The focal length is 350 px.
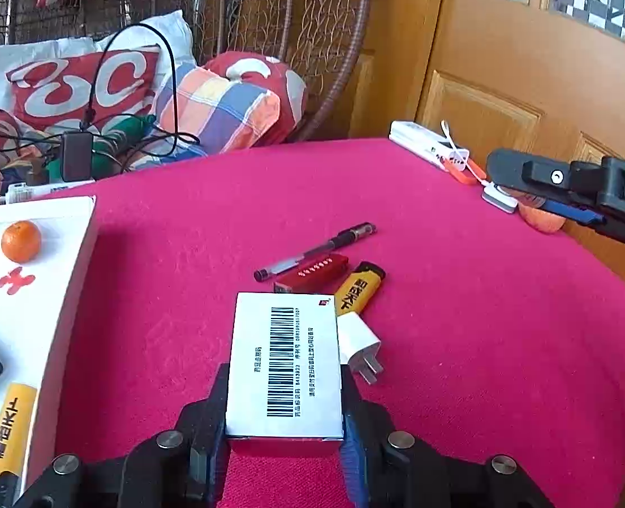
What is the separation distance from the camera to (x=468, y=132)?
1.965ft

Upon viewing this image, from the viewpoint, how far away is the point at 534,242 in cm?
42.1

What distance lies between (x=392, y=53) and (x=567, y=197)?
2.146ft

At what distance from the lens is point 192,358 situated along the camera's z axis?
0.201 meters

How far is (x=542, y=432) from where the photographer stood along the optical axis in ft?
0.620

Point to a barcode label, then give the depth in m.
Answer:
[284,364], 0.099 m

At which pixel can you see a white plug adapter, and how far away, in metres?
(361, 347), 0.199 metres

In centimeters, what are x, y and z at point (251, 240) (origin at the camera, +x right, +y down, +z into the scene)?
(-5.5, -1.3, 31.3)

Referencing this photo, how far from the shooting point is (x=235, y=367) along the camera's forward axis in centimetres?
9.6

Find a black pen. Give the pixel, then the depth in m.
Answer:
(315, 252), 0.305 m

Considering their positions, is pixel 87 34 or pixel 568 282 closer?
pixel 568 282

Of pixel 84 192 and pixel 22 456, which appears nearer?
pixel 22 456

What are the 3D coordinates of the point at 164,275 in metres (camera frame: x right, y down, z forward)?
(-0.116, 0.015, 0.256)

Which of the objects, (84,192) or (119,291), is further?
(84,192)

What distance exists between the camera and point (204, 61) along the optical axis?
2.616ft

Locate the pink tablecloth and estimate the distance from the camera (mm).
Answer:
(485,353), 245 mm

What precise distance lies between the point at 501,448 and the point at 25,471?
26.7 cm

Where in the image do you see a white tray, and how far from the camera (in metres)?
(72, 285), 0.190 metres

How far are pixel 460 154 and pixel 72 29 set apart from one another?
101.7 cm

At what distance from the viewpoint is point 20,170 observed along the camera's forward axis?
38.5cm

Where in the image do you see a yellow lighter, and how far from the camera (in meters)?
(4, 438), 0.109 meters

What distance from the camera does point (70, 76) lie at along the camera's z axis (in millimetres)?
575

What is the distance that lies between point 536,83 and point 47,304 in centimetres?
72.2
